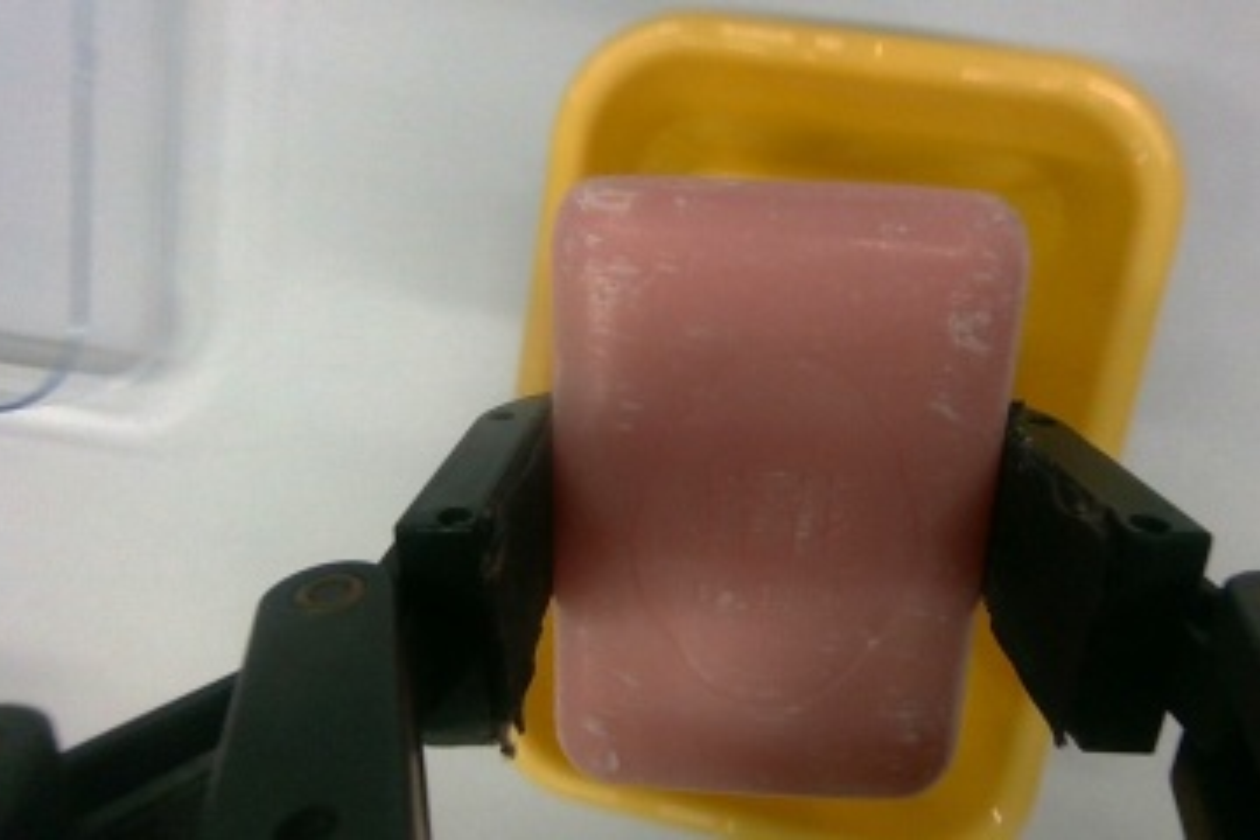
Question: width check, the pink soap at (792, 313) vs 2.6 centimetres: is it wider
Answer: yes

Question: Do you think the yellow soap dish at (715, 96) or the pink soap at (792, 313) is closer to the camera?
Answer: the pink soap

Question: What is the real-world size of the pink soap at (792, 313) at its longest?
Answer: ~6.5 centimetres

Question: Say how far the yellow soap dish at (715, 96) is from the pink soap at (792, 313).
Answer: ~6.6 centimetres

